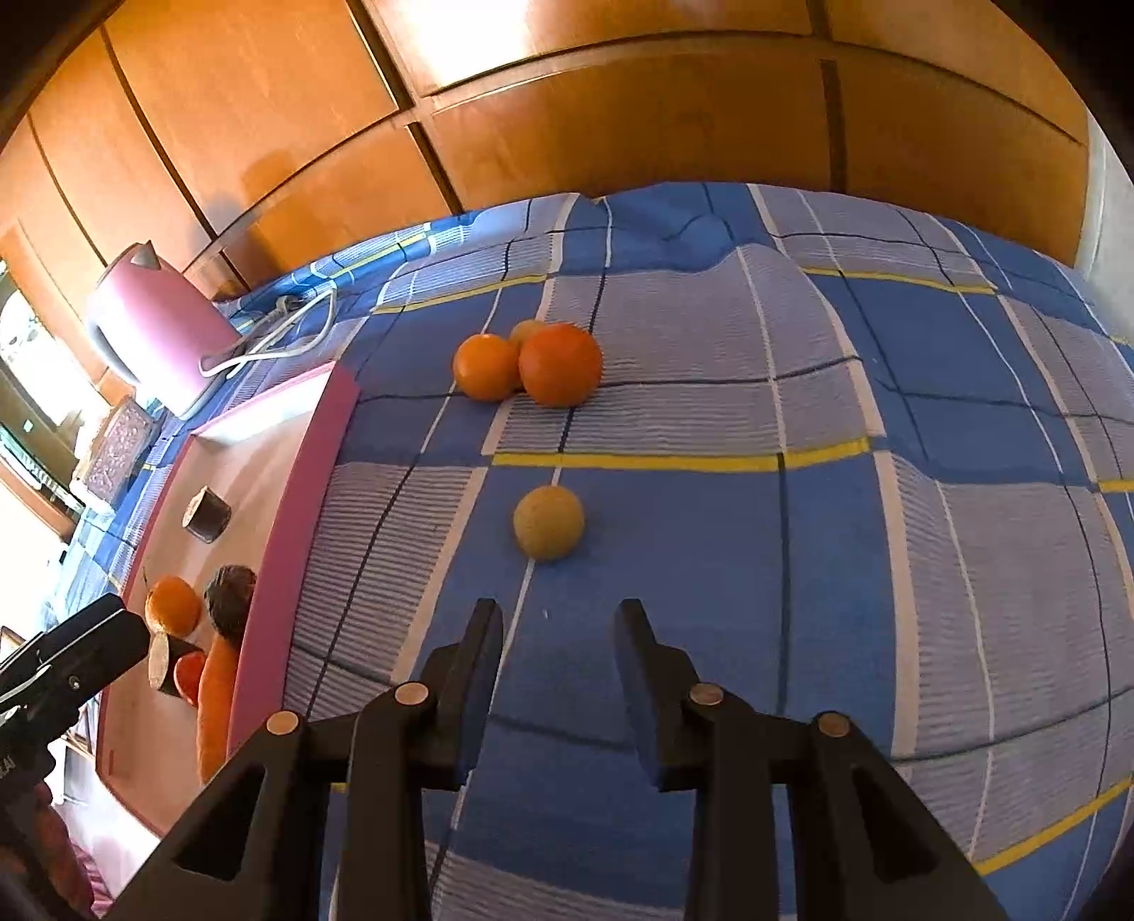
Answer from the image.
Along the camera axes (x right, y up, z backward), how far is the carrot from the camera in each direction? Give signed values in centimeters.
(-15.1, -8.3, -13.7)
